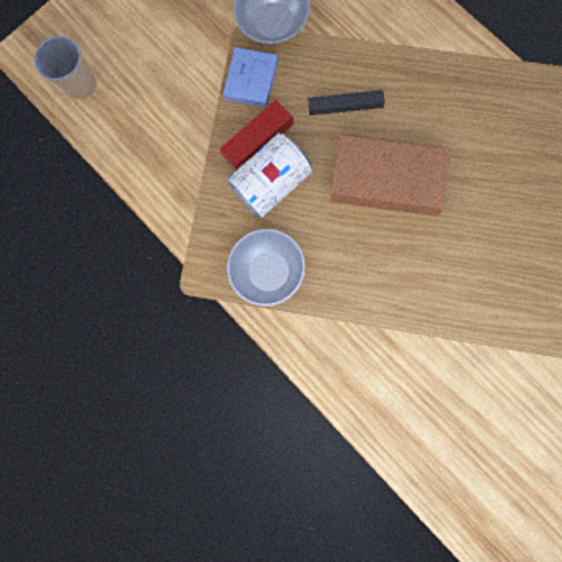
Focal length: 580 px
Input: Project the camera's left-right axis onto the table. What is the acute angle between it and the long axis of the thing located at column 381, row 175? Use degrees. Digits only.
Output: 9
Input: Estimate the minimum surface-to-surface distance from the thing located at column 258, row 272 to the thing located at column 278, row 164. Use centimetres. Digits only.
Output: 2
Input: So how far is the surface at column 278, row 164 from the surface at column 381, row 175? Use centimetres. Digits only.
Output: 15
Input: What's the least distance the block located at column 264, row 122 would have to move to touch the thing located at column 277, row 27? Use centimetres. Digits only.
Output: 9
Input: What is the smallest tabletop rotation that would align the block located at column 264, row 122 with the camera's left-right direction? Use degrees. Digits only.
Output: 42
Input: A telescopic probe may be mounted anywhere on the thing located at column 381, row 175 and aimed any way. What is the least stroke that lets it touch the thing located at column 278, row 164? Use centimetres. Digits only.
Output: 3
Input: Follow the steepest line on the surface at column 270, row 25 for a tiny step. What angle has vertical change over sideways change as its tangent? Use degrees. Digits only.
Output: 0
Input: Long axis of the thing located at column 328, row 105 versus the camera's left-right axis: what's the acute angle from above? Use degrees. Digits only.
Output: 5
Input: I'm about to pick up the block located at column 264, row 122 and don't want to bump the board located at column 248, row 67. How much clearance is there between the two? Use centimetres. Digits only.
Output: 1
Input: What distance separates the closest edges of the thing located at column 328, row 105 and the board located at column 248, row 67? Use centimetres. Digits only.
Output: 6
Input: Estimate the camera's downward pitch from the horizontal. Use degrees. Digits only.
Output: 79
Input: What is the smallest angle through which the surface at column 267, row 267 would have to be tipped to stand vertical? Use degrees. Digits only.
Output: 90
